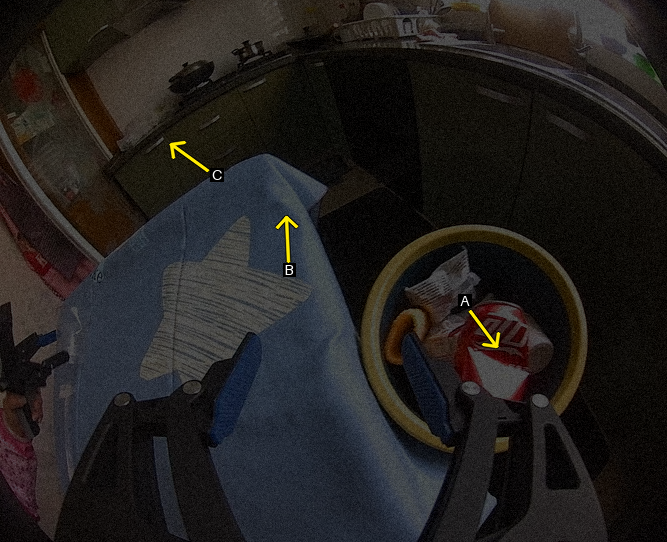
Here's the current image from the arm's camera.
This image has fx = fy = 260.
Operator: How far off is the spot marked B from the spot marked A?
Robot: Approximately 24.8 cm
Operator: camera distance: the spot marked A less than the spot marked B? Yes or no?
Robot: Yes
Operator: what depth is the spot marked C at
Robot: Approximately 110.2 cm
